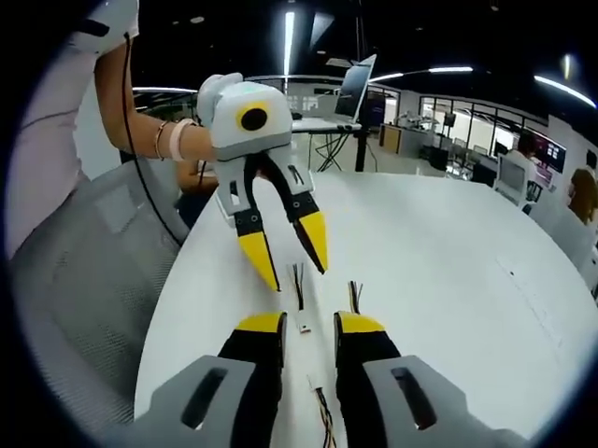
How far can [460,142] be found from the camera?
3.930 metres

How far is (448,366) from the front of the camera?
12.7cm

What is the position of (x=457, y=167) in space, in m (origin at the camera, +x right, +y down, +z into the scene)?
(3.770, -1.501, 3.732)

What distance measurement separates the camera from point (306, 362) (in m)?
0.153

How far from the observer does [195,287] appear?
219 millimetres

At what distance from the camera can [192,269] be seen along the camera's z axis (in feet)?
0.804

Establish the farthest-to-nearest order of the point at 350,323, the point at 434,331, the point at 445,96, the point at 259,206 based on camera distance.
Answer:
the point at 445,96
the point at 259,206
the point at 434,331
the point at 350,323

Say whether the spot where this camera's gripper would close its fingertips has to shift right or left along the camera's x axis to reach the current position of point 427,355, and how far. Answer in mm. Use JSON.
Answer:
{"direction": "right", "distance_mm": 114}

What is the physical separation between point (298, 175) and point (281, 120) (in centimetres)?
5.3

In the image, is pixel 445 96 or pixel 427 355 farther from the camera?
pixel 445 96

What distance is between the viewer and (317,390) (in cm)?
12.8

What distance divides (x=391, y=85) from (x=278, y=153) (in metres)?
6.845

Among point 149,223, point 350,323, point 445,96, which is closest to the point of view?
point 350,323

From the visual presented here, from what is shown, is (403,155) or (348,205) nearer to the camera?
(348,205)

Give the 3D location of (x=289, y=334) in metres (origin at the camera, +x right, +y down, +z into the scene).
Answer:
(-0.018, 0.108, 0.178)

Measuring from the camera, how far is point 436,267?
9.97 inches

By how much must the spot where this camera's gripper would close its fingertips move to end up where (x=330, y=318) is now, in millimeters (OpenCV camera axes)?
(14, 43, 67)

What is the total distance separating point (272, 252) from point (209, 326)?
0.140m

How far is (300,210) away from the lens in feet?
0.535

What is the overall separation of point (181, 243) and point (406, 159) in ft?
16.267

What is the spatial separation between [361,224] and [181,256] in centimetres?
31.2

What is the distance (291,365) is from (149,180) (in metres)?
0.358

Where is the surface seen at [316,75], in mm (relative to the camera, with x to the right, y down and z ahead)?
(289, -4731, 4796)

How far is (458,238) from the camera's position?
316 mm

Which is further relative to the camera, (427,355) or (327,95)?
(327,95)

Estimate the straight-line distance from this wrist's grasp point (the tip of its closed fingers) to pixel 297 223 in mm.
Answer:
70

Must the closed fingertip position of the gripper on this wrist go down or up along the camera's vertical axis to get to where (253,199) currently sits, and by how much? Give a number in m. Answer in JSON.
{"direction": "up", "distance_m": 0.081}
